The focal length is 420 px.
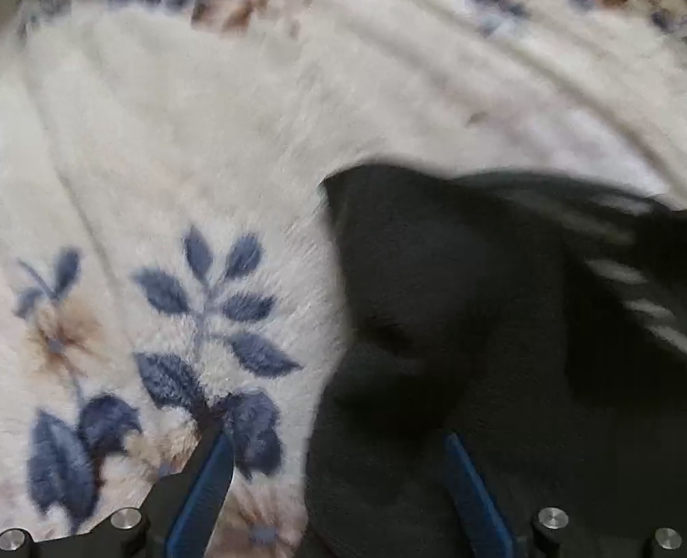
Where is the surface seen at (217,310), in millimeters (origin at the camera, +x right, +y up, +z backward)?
(-43, -10, -140)

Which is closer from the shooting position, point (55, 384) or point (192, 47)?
point (55, 384)

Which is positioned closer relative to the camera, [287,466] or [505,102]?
[287,466]

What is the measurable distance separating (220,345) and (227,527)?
2.40 inches

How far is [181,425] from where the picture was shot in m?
0.123

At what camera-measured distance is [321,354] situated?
0.141 metres

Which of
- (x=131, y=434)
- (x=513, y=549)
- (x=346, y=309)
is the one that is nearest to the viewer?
(x=513, y=549)

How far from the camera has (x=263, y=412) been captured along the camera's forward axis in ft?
0.425

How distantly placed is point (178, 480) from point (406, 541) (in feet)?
0.228

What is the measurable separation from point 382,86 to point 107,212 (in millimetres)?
143

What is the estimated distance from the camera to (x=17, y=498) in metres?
0.098

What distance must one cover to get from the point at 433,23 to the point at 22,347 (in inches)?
11.12

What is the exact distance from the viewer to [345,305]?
0.149 metres

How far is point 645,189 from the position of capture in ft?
0.711

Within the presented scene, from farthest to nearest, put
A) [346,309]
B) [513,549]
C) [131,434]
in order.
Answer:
1. [346,309]
2. [131,434]
3. [513,549]

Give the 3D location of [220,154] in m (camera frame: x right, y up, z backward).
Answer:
(-0.051, 0.053, -0.165)

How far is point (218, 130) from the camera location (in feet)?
0.556

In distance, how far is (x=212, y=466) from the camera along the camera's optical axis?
0.091 metres

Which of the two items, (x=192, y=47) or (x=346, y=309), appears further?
(x=192, y=47)

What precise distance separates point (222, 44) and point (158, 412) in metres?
0.183

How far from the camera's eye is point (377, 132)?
0.185m

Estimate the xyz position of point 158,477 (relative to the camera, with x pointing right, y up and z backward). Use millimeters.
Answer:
(-60, -62, -114)

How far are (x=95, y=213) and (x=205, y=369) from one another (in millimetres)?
79
